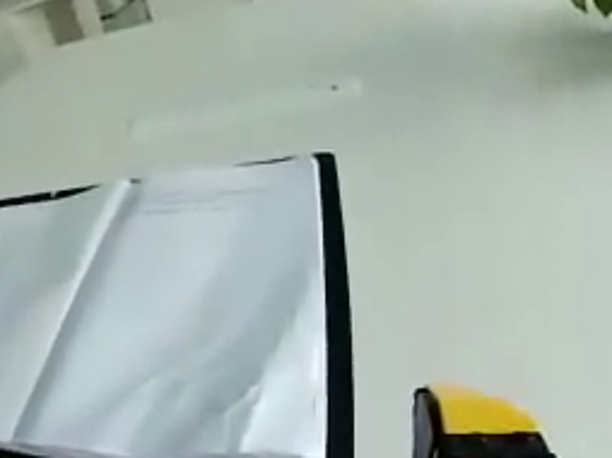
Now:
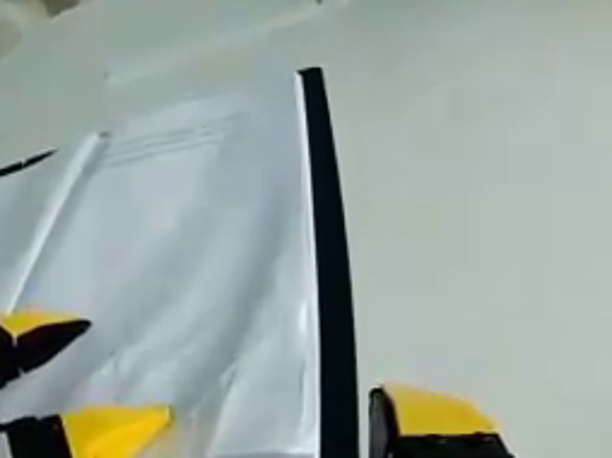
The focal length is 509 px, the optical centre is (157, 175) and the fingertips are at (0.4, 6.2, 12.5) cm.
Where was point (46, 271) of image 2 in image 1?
[91, 299]
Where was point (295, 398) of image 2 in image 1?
[309, 416]
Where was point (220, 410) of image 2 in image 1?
[248, 420]
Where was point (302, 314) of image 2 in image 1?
[316, 352]
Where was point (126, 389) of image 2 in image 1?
[164, 401]
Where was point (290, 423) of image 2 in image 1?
[305, 434]
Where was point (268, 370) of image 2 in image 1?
[287, 393]
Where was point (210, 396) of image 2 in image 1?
[239, 408]
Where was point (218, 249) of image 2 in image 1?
[241, 298]
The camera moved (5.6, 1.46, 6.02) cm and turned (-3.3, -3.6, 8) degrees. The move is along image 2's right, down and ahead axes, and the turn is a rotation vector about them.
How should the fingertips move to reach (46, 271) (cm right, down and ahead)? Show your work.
In image 1: (91, 299)
Lens distortion: small
With the camera's turn undone = (91, 299) rotated by (3.3, 3.6, -8) degrees = (139, 273)
Shift in x = 139 − 46 = 93 px
Pixels from centre = 139 − 157 = -18 px
Depth = (focal length × move right − pixels from centre × move ahead) ÷ shift = (509 × 5.6 − (-18) × 6.02) ÷ 93 = (2850.4 − (-108.36)) ÷ 93 = 2958.76 ÷ 93 = 31.8 cm
Right of the camera ≈ -7.1 cm
Down from the camera ≈ 6.2 cm
Offset = (right, down, depth) − fingertips = (-7.1, 6.2, 31.8) − (0.4, 6.2, 12.5) = (-7.5, 0.0, 19.3) cm
Is that point where the fingertips would close? no
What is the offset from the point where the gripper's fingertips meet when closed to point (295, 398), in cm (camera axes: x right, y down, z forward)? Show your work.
In image 1: (309, 416)
Lens distortion: too large to triangulate
Depth ≈ 17.6 cm
Right of the camera ≈ 5.2 cm
Down from the camera ≈ 8.5 cm
Offset = (right, down, depth) − fingertips = (5.2, 8.5, 17.6) − (0.4, 6.2, 12.5) = (4.8, 2.3, 5.1) cm
Is that point where the fingertips would close? no
